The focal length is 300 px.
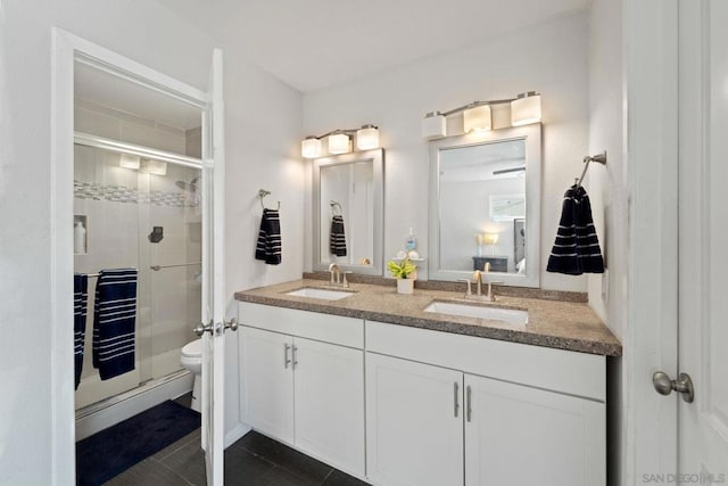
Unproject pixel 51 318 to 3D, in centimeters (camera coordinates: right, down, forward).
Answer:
(-119, 29, 115)

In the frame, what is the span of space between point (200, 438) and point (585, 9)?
330cm

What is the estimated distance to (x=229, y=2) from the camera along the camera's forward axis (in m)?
1.52

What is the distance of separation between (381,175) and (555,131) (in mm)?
1075

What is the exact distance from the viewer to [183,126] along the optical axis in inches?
106

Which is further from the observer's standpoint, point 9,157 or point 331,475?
point 331,475

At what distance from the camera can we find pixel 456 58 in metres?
1.92

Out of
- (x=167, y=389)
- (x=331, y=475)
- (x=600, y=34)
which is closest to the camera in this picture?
(x=600, y=34)

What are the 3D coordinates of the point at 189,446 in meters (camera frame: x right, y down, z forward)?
(-1.07, 1.24, 1.84)

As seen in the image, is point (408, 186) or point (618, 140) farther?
point (408, 186)

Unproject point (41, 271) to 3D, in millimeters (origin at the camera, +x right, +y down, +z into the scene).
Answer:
(-1206, 106, 1127)

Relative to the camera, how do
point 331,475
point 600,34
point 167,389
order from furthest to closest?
point 167,389 > point 331,475 > point 600,34

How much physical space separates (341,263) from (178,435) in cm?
154

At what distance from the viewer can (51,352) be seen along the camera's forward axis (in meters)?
1.16

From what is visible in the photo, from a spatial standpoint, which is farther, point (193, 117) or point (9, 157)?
point (193, 117)

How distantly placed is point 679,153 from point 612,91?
45 cm

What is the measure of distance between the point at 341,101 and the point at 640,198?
202cm

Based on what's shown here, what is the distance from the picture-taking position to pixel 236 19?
1639 millimetres

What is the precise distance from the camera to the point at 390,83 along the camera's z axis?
214 centimetres

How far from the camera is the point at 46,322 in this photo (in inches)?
44.9

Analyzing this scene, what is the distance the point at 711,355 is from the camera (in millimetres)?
718

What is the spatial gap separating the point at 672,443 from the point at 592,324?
0.47m

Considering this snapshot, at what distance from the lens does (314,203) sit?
8.09 ft
